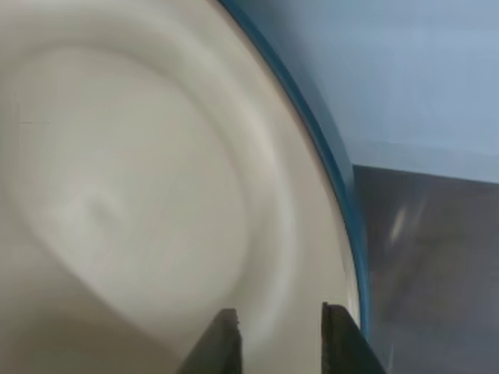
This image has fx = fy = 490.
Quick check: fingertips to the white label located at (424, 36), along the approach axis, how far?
2.5 in
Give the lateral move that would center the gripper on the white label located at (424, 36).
1.7 in right
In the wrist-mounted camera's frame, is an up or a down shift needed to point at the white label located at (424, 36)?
up
